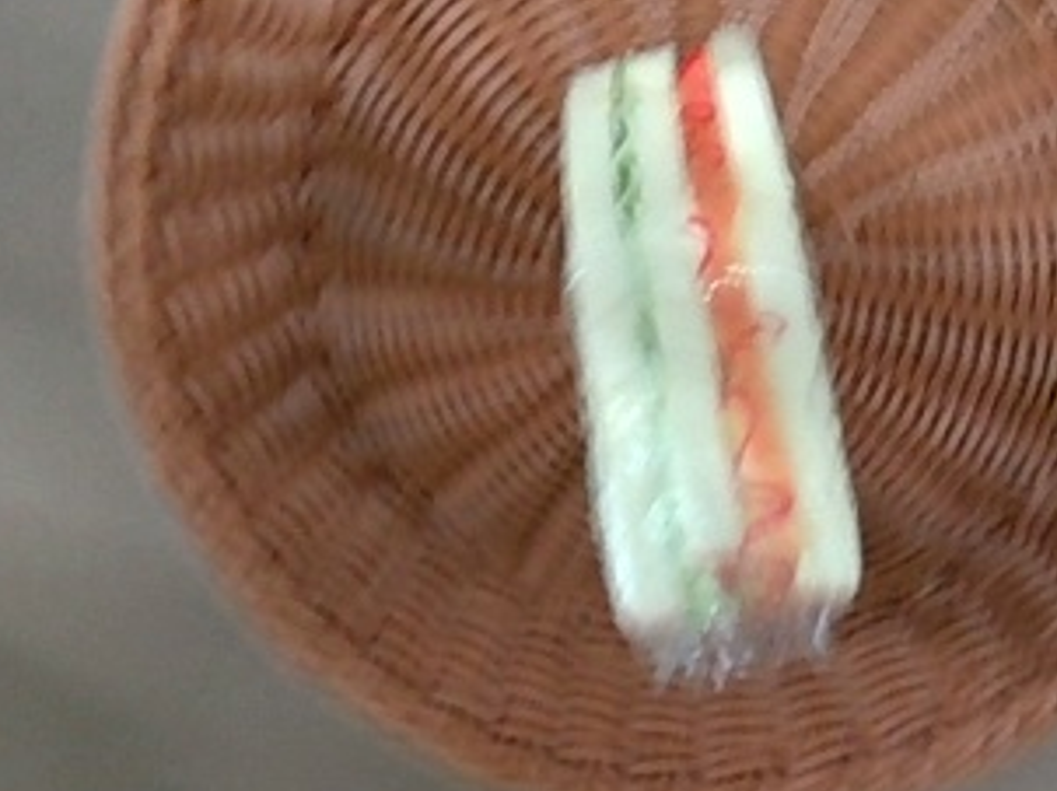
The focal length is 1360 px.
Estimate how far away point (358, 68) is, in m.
0.353
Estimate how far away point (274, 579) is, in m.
0.359
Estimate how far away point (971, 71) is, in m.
0.341
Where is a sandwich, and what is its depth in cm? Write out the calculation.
Pixel: (708, 348)
Endpoints: (581, 381), (821, 335)
Apparent size = sqrt((821 - 581)^2 + (381 - 335)^2) = 244 px
Actual size: about 5.2 cm
Depth = focal length * actual size / apparent size = 1360 * 5.2 / 244 = 29.0 cm
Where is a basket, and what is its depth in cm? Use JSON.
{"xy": [1034, 141], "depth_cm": 34.4}
